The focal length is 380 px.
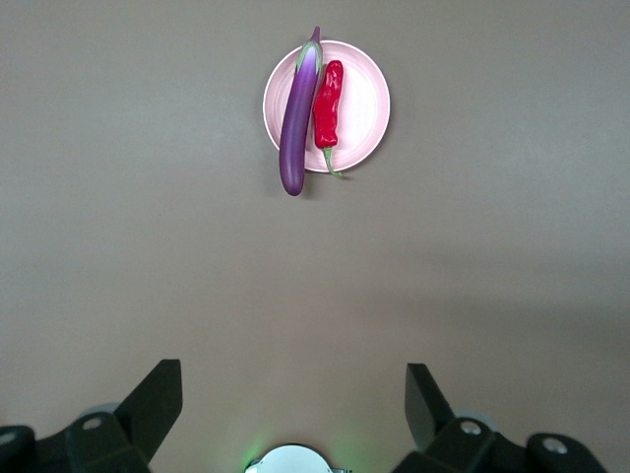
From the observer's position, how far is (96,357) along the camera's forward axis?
2.330 ft

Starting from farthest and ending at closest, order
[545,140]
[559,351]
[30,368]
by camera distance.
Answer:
[30,368]
[559,351]
[545,140]

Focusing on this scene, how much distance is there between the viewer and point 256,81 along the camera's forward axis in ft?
2.025

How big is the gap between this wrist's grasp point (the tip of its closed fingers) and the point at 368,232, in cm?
49.4

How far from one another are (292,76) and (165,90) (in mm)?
213

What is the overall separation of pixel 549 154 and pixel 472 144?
0.409 ft

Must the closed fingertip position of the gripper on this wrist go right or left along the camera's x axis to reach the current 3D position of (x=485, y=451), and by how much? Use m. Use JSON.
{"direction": "right", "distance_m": 0.053}

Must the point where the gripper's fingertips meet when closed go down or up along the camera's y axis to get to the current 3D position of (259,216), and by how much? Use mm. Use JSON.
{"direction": "up", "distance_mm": 104}

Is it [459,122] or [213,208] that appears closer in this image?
[459,122]

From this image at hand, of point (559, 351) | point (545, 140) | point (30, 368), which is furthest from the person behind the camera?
point (30, 368)

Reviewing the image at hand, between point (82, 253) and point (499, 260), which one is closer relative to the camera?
point (499, 260)

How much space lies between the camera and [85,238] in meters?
0.675

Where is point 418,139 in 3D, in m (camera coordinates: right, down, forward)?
(0.163, -0.164, 0.616)

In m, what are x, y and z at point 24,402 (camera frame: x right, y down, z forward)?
(-0.569, 0.313, 0.733)

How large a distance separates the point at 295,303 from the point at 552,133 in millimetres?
503

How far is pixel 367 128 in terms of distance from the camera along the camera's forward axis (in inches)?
24.00

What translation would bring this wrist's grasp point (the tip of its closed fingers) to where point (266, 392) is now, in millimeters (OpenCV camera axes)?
(-85, 218, 537)

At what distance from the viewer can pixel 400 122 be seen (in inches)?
24.15

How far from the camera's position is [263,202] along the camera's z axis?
25.45 inches

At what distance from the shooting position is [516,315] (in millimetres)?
650

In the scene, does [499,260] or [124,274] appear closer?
[499,260]

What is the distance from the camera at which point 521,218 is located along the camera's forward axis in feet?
2.049

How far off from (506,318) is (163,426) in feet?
2.114

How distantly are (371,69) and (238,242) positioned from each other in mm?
354

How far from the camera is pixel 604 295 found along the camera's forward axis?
2.085ft

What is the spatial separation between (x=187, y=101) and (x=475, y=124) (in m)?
0.471

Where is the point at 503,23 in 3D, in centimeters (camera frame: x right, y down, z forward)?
(28.5, -33.5, 58.2)
